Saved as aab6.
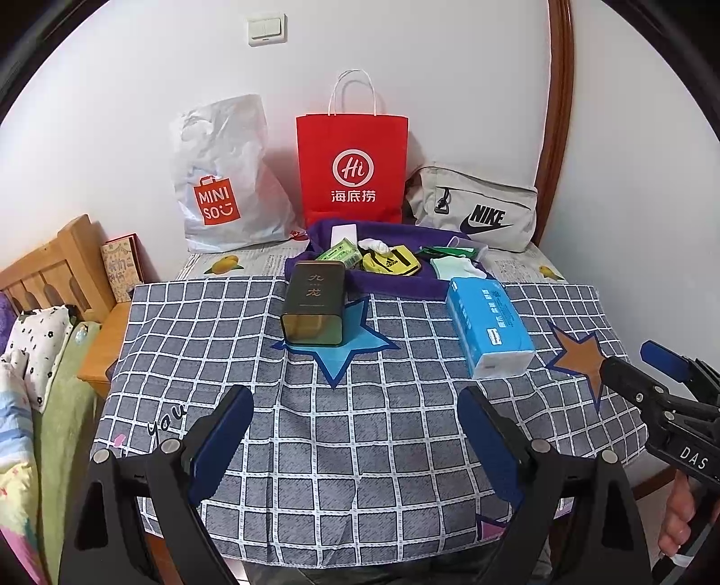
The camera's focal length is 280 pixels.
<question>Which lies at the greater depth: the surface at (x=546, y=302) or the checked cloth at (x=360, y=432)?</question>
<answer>The surface at (x=546, y=302)</answer>
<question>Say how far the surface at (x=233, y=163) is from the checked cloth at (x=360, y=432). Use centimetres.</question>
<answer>48 cm</answer>
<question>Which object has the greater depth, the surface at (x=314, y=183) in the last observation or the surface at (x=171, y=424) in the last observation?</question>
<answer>The surface at (x=314, y=183) in the last observation</answer>
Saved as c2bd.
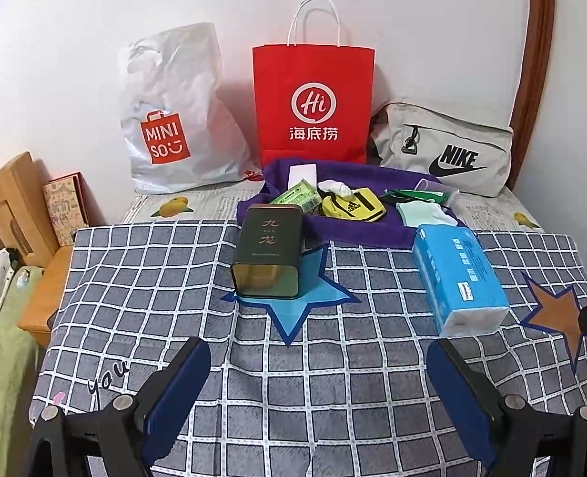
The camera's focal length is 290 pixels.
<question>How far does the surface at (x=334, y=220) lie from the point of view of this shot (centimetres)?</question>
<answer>43 cm</answer>
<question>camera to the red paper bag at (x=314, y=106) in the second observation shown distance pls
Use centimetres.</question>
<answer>53 cm</answer>
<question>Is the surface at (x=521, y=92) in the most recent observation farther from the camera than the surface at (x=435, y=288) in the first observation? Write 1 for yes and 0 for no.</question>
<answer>1</answer>
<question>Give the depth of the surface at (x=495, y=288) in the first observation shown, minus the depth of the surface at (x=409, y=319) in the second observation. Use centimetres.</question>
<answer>6 cm</answer>
